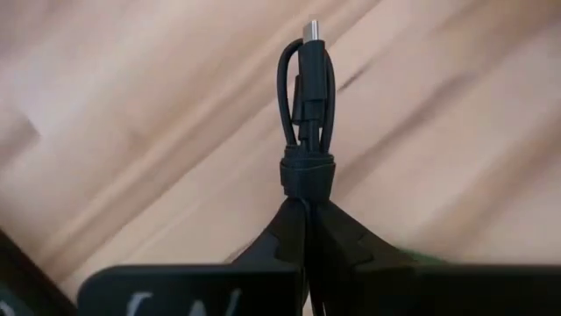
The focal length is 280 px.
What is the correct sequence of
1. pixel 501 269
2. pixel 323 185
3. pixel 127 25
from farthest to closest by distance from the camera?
1. pixel 127 25
2. pixel 323 185
3. pixel 501 269

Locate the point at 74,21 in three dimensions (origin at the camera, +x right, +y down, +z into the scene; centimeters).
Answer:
(-11.5, -7.6, 15.4)

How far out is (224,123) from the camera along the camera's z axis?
0.513 ft

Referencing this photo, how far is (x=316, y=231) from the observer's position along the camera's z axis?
88 millimetres

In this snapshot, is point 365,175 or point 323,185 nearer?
point 323,185

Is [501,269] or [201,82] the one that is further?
[201,82]

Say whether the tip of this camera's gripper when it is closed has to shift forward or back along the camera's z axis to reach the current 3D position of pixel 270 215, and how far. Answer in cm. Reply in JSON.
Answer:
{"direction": "forward", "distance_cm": 4.9}

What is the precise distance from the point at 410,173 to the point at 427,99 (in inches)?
1.64

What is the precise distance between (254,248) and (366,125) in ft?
0.368

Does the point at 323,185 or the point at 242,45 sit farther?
the point at 242,45

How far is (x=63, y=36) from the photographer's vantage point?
15.5cm

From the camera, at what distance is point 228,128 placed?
0.156 metres

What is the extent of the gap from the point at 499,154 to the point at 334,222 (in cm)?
13.3

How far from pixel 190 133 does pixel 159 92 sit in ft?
0.093

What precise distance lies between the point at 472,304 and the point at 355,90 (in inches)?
5.23

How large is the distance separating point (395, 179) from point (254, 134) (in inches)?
3.24

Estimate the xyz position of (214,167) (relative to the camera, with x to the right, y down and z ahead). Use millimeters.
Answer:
(-38, 4, 157)

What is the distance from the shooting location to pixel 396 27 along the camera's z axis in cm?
15.4

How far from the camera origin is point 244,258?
0.061 metres

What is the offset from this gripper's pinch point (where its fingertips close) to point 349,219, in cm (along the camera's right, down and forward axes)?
(0.9, -0.2, -2.6)

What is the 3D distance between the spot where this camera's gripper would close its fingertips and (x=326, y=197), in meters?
0.012

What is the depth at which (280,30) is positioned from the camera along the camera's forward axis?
15.4cm

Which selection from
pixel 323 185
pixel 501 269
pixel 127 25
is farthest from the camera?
pixel 127 25

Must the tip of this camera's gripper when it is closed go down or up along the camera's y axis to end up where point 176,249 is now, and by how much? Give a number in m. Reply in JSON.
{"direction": "down", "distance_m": 0.031}

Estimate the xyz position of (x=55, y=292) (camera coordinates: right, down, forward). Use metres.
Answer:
(-0.128, 0.075, 0.159)

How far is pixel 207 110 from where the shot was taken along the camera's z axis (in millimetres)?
156

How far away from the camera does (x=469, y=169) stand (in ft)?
0.517
